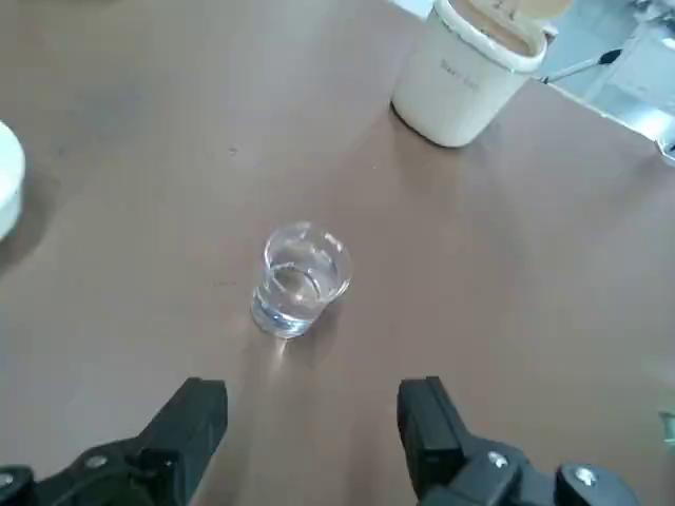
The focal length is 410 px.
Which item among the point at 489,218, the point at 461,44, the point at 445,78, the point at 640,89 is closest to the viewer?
the point at 461,44

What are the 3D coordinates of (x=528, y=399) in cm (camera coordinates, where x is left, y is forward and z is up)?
(-16.6, 35.7, -12.5)

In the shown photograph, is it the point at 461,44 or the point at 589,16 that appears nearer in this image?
the point at 461,44

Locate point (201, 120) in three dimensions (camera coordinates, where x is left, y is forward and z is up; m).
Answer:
(0.134, 0.393, 0.132)

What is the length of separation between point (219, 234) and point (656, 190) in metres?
0.72

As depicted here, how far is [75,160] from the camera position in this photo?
32.2 cm

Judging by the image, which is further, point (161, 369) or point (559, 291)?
point (559, 291)

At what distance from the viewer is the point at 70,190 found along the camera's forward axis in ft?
1.01

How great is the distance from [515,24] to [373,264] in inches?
13.50

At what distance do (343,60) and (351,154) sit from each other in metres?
0.18

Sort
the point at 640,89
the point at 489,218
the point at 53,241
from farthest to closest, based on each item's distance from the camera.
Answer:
1. the point at 640,89
2. the point at 489,218
3. the point at 53,241

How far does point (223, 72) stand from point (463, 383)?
397 mm

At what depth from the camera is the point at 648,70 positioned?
206.6cm

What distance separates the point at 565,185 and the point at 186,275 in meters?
0.53

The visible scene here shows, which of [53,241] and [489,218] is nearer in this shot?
[53,241]

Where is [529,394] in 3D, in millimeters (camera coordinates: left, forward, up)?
(-168, 360, -122)

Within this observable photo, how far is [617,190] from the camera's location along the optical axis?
62.4 centimetres

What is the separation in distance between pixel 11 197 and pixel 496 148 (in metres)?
0.53

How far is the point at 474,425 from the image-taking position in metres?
0.33

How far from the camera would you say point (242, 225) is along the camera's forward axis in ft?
1.14

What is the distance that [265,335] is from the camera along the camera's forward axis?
0.993 ft

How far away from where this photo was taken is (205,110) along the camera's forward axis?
401mm

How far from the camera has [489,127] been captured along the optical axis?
584mm
